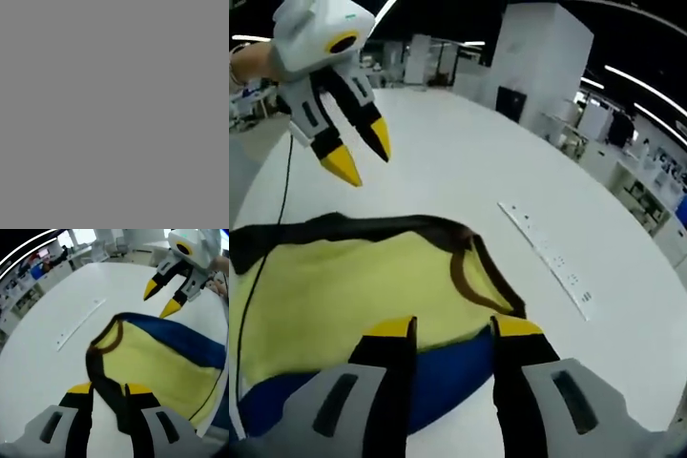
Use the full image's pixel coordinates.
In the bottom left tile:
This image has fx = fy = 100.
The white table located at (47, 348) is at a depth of 13.2 inches.
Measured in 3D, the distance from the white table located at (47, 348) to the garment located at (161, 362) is 15.6 inches.
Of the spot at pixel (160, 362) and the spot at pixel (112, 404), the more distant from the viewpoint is the spot at pixel (160, 362).
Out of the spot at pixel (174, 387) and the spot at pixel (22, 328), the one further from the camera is the spot at pixel (22, 328).
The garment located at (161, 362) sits 9.3 inches from the camera.
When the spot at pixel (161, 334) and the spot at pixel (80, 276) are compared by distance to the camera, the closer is the spot at pixel (161, 334).
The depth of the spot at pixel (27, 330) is 17.2 inches.
